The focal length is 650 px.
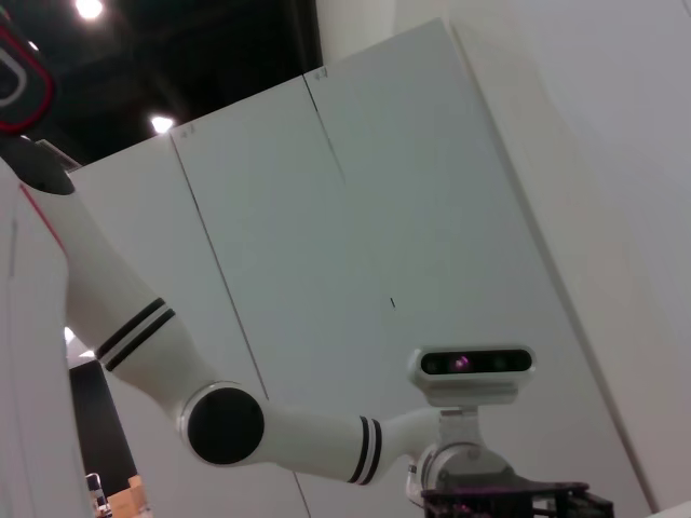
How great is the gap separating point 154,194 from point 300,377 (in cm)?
57.9

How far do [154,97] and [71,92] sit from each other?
58.8 cm

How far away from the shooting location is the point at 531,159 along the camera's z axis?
1347mm

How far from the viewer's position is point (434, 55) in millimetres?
1557

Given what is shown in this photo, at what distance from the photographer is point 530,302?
1590 mm

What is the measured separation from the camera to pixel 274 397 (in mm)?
1638

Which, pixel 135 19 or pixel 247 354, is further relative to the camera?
pixel 135 19

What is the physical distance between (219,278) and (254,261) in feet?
0.316

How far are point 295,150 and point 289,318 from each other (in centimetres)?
41.7

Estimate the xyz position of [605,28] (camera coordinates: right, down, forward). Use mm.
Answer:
(313, -289, 819)

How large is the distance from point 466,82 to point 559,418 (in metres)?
0.849

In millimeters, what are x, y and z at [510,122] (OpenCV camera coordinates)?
(331, -292, 1383)

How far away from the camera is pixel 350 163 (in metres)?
1.598

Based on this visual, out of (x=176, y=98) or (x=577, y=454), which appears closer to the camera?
(x=577, y=454)

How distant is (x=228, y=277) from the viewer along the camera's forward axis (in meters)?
1.623

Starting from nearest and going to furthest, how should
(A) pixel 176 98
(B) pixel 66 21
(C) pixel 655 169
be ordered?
(C) pixel 655 169, (B) pixel 66 21, (A) pixel 176 98

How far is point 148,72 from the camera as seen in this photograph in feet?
14.063

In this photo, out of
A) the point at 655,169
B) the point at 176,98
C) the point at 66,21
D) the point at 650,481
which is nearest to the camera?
the point at 655,169

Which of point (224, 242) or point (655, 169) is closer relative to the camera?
point (655, 169)

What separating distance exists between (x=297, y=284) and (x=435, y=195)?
1.324ft

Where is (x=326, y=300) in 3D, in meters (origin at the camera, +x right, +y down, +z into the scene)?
(-0.066, 0.099, 1.621)

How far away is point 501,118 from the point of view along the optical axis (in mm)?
1428

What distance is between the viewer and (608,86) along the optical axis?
2.877ft
